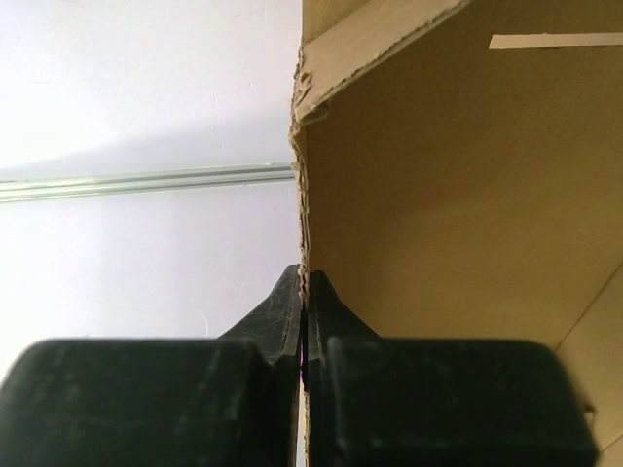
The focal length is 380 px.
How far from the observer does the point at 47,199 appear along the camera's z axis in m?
0.746

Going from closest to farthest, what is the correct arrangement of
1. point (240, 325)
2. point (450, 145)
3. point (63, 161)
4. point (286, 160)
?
1. point (240, 325)
2. point (450, 145)
3. point (63, 161)
4. point (286, 160)

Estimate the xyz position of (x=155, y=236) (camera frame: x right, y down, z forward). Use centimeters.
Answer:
(-31.1, 0.8, 74.9)

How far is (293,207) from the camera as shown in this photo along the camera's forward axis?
812 millimetres

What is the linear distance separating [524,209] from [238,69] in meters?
0.494

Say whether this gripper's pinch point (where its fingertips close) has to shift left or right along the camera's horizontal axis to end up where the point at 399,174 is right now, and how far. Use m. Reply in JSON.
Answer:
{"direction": "right", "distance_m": 0.043}

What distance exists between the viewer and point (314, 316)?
9.6cm

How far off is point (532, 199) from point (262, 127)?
585 millimetres

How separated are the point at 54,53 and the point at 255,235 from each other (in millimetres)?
434

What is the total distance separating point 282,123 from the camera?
703mm

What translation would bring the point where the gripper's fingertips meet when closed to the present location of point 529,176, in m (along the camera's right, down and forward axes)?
(0.106, -0.045, 0.031)

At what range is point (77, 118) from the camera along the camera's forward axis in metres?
0.599

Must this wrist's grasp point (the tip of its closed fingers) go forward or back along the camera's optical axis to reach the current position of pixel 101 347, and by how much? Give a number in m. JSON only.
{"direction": "back", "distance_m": 0.115}

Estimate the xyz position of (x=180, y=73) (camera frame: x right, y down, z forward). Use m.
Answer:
(-0.193, -0.233, 0.552)

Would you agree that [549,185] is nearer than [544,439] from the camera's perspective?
No

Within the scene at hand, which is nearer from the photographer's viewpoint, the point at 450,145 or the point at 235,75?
the point at 450,145

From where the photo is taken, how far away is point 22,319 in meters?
0.665

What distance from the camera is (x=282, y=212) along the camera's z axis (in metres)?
0.805

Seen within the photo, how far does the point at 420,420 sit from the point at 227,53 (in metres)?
0.585

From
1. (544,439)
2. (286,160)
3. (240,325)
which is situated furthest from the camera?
(286,160)

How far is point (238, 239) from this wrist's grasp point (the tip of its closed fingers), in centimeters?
63.9

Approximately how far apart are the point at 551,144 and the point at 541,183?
0.019 metres

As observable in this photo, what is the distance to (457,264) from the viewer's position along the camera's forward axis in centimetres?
20.2

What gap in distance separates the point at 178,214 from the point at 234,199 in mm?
115

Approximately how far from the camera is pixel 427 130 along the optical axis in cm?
17.1

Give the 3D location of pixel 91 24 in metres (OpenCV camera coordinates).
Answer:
(-0.268, -0.253, 0.458)
